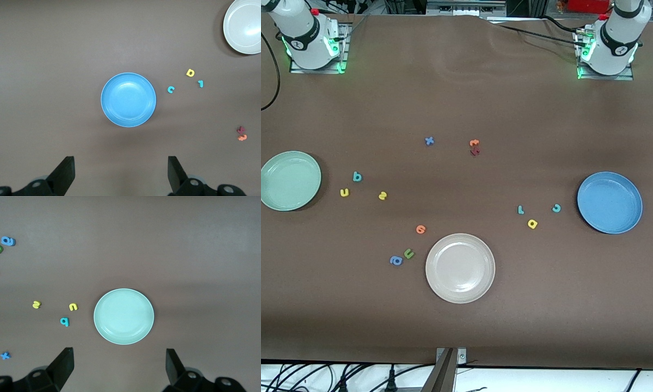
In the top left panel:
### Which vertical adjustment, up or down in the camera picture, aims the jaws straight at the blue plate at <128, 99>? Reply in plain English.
Aiming the end effector at the blue plate at <128, 99> requires, in the camera image, a move up.

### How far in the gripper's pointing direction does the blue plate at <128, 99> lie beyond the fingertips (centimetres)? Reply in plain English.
Moving straight along its axis, the tool tip reaches the level of the blue plate at <128, 99> after 42.4 centimetres.

